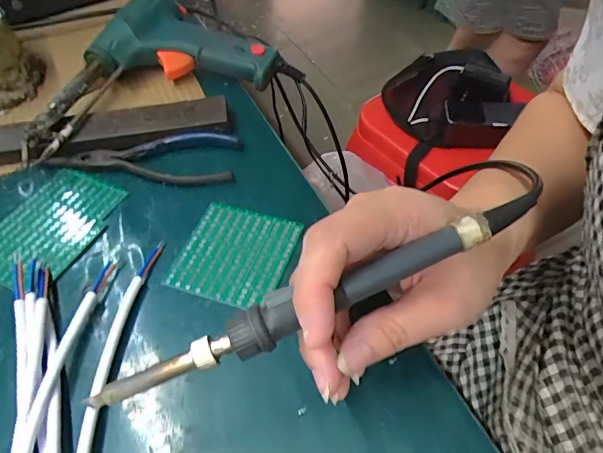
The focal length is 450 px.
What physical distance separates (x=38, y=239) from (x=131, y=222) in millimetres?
61

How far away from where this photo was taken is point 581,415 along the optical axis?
24.4 cm

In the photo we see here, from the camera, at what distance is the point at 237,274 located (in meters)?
0.28

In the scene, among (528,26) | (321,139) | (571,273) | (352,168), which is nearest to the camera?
(571,273)

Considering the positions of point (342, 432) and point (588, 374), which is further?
point (588, 374)

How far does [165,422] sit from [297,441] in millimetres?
68

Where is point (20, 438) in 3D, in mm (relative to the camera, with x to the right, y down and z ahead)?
(-139, 105, 231)

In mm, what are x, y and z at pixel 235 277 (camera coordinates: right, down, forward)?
(-41, 31, 282)

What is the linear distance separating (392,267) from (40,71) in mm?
397

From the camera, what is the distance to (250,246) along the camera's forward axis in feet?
0.97

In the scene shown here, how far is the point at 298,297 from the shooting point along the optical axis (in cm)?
17.3

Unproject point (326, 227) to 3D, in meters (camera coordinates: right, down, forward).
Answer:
(0.010, 0.000, 0.176)

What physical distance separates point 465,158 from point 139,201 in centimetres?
53.4

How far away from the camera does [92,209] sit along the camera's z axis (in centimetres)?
32.8

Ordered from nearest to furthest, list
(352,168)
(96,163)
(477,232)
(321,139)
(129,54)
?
(477,232) < (96,163) < (129,54) < (352,168) < (321,139)

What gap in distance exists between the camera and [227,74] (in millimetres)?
398

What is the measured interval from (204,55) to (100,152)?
123 millimetres

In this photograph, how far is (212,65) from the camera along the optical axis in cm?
39.7

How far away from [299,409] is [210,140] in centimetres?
21.0

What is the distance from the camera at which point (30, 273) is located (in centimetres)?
29.5

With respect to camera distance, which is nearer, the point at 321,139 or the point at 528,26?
the point at 528,26

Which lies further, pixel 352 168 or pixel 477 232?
pixel 352 168

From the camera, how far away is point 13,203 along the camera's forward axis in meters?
0.34
